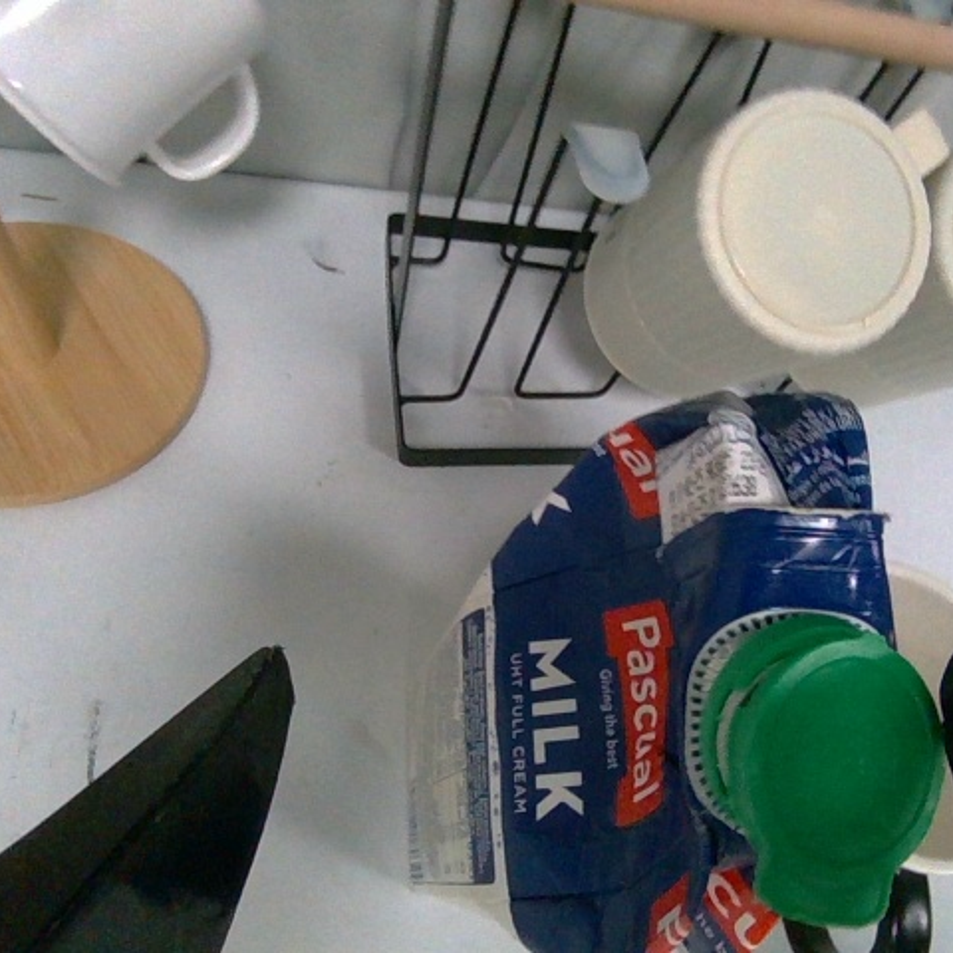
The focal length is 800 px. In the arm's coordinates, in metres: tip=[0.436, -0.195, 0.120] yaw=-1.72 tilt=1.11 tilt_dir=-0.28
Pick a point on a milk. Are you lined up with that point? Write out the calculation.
Milk: at (568, 755)
Going straight down, the gripper lands at: (471, 773)
Error right in the image: about 0.010 m
Error up in the image: about -0.002 m
Image right, in the arm's axes = (cos(yaw), sin(yaw)) = (cos(-1.72), sin(-1.72)) = (-0.149, -0.989)
Image up, in the arm's axes = (-sin(yaw), cos(yaw)) = (0.989, -0.149)
Move = error right * image right + error up * image up = 0.010 * (-0.149, -0.989) + (-0.002) * (0.989, -0.149) = (-0.003, -0.010) m
Goal = tip + move = (0.436, -0.195) + (-0.003, -0.010) = (0.433, -0.205) m
Distance to move = sqrt((-0.003)^2 + (-0.010)^2) = 0.010 m
Lined up (within 0.02 m)? 0.010 < 0.02, so yes
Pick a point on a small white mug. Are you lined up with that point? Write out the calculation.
Small white mug: at (102, 68)
Going straight down, the gripper lands at: (471, 773)
Error right in the image: about -0.111 m
Error up in the image: about 0.158 m
Image right, in the arm's axes = (cos(yaw), sin(yaw)) = (cos(-1.72), sin(-1.72)) = (-0.149, -0.989)
Image up, in the arm's axes = (-sin(yaw), cos(yaw)) = (0.989, -0.149)
Move = error right * image right + error up * image up = -0.111 * (-0.149, -0.989) + 0.158 * (0.989, -0.149) = (0.173, 0.086) m
Goal = tip + move = (0.436, -0.195) + (0.173, 0.086) = (0.609, -0.109) m
Distance to move = sqrt(0.173^2 + 0.086^2) = 0.193 m
Lined up (within 0.02 m)? 0.193 >= 0.02, so no
